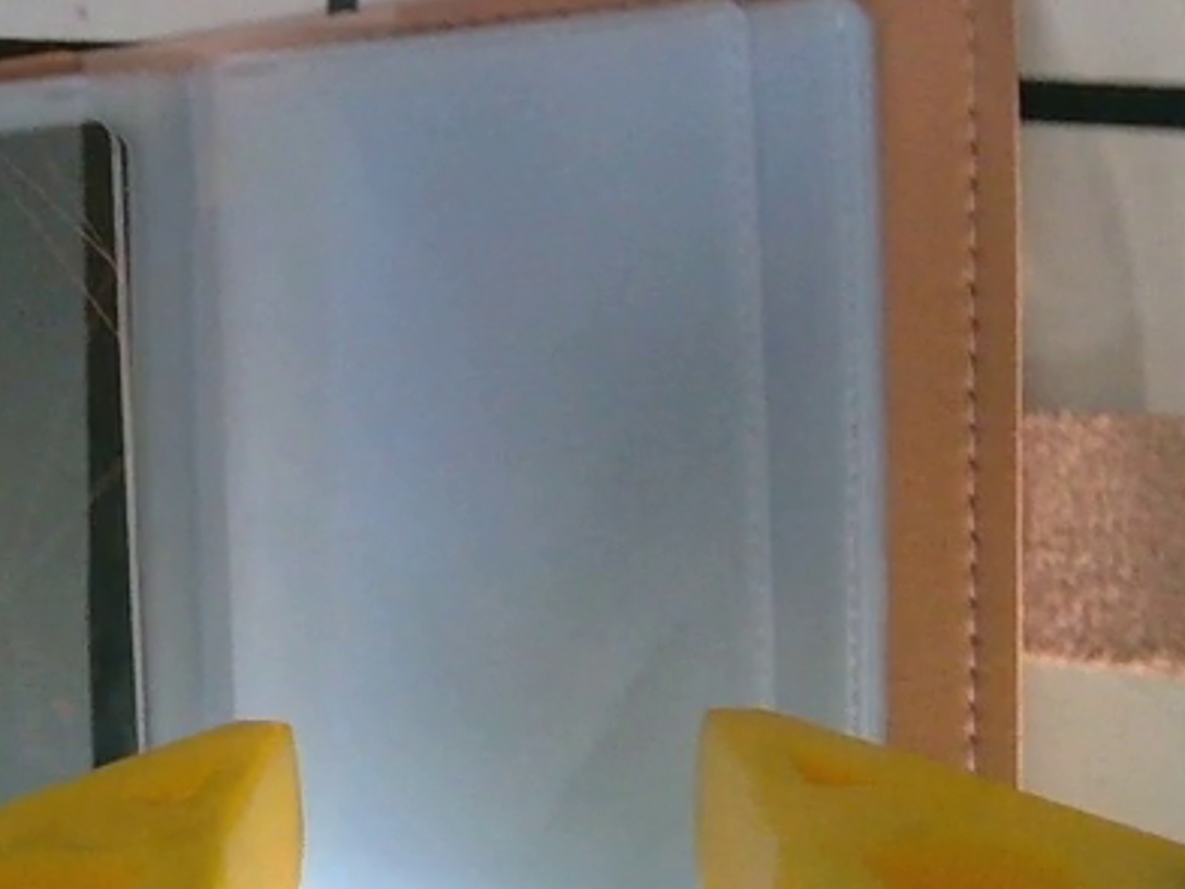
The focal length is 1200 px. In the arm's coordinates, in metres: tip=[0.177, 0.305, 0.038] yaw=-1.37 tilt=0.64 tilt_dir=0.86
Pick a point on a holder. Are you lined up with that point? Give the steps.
Holder: at (936, 363)
Where the gripper would land if lowered vertically: (584, 713)
Gap right in the picture ≈ 0.031 m
Gap up in the picture ≈ 0.032 m
Picture right, in the arm's axes = (cos(yaw), sin(yaw)) = (cos(-1.37), sin(-1.37)) = (0.199, -0.980)
Picture up, in the arm's axes = (-sin(yaw), cos(yaw)) = (0.980, 0.199)
Move = gap right * picture right + gap up * picture up = 0.031 * (0.199, -0.980) + 0.032 * (0.980, 0.199) = (0.038, -0.024) m
New position = tip + move = (0.177, 0.305) + (0.038, -0.024) = (0.215, 0.281) m
Length of the move = sqrt(0.038^2 + (-0.024)^2) = 0.045 m
Lined up (within 0.02 m)? 0.045 >= 0.02, so no
